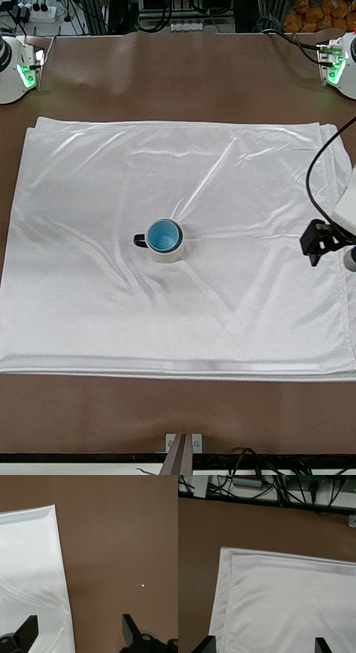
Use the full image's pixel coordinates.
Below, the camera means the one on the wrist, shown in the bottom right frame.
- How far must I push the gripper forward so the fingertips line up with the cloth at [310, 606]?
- Roughly 361 mm ahead of the tips.
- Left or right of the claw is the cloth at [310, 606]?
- Right, no doubt.
